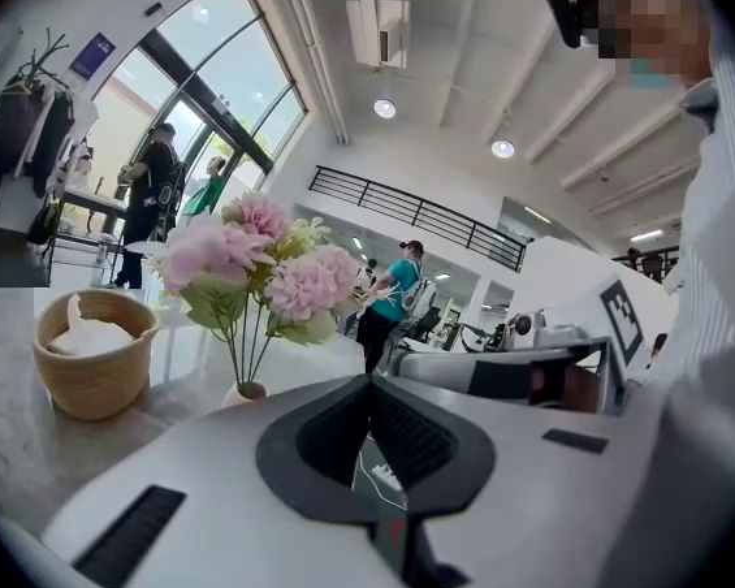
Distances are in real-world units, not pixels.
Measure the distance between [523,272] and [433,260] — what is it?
2.47 metres

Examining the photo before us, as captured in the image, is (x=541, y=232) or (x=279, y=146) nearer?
(x=279, y=146)

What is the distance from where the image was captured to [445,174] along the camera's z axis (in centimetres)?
488.9

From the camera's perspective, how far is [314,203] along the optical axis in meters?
5.19

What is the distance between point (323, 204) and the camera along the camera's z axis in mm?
5168

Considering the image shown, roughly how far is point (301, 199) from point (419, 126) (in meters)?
4.39

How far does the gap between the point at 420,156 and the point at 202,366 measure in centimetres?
653.8

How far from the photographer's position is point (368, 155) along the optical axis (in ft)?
16.83

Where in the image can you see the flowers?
(256,266)

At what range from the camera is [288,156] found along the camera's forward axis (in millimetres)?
3927

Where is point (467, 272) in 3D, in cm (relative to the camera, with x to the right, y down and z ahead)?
(276.2, -56.5, 505.3)

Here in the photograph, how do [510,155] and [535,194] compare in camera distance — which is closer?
[510,155]

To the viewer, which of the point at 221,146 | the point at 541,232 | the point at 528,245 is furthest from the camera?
the point at 541,232

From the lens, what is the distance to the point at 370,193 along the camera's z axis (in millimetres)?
5157

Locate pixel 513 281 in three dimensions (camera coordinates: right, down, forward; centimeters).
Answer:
(395.0, -27.9, 462.3)

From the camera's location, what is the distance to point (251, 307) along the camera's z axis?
0.78 meters

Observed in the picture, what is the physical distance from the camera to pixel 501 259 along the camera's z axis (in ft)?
16.09

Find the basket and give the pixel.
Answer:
(91,363)

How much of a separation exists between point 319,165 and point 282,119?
1.85 metres
